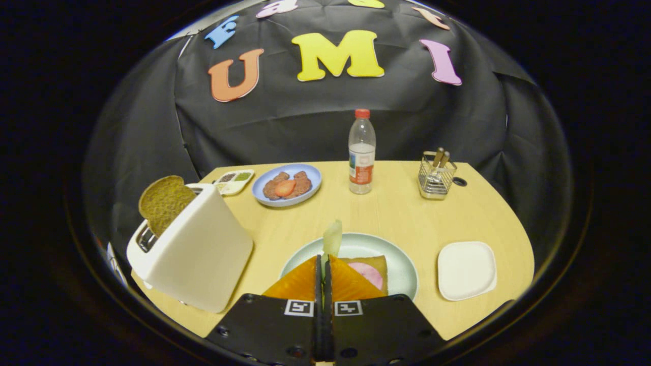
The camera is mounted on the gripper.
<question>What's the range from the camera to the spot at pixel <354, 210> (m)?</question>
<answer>The spot at pixel <354, 210> sits about 0.369 m away.</answer>
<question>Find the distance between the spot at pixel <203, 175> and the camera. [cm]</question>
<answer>Approximately 79.7 cm.</answer>
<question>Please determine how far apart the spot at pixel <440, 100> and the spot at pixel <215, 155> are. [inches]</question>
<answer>Looks like 46.0 in.</answer>
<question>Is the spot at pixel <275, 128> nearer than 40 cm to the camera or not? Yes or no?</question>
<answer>No.</answer>
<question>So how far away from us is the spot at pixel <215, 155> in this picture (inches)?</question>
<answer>Its depth is about 28.4 in.</answer>
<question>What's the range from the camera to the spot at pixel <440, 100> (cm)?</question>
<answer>Somewhere near 49.9 cm.</answer>
